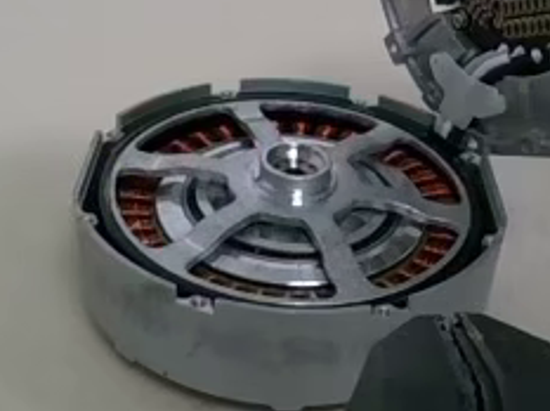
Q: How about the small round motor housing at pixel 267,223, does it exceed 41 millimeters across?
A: Yep
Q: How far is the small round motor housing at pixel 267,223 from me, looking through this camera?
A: Its depth is about 7.5 inches.
